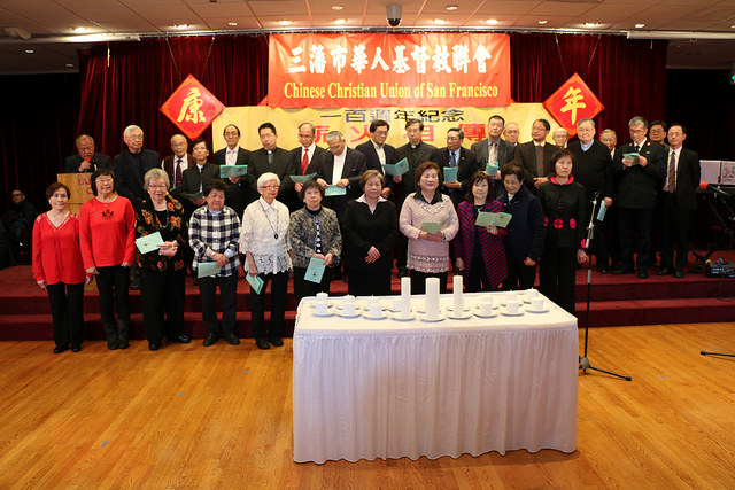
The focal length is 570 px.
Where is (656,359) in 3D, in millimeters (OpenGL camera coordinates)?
(2269, -902, -4461)

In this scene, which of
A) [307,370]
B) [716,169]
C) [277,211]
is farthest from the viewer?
[716,169]

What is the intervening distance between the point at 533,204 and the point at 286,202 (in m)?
2.52

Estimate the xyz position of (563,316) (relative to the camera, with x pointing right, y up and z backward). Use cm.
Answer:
(104, -38, -301)

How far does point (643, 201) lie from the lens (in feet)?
18.8

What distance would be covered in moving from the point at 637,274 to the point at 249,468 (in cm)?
461

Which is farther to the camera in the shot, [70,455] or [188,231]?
[188,231]

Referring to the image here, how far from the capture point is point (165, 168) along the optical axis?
5.83m

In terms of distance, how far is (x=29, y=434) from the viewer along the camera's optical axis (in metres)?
3.37

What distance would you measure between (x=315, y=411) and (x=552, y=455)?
1299 mm

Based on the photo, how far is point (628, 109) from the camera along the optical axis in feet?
24.1

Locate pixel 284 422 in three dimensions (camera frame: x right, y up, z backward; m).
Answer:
(-0.51, -1.09, -3.47)

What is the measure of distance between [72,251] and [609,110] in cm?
638

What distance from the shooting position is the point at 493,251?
14.0 feet

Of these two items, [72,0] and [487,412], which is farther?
[72,0]

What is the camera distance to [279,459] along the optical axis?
3.03m

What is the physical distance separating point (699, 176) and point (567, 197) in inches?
98.8

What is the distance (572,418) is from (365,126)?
4499 millimetres

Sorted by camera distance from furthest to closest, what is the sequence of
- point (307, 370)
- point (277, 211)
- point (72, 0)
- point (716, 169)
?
point (716, 169)
point (72, 0)
point (277, 211)
point (307, 370)

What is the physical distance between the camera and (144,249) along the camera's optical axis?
4.38m

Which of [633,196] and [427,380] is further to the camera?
[633,196]

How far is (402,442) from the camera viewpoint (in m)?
2.97

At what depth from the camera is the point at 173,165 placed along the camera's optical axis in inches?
228
